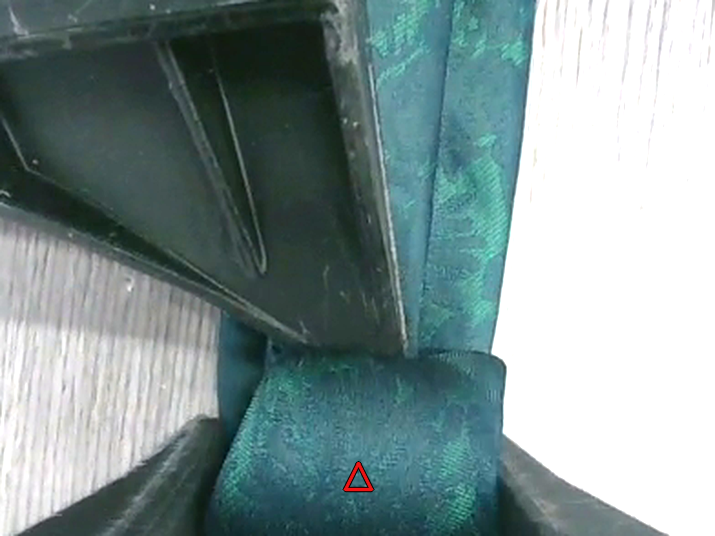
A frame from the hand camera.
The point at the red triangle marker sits 0.03 m from the gripper's fingertips.
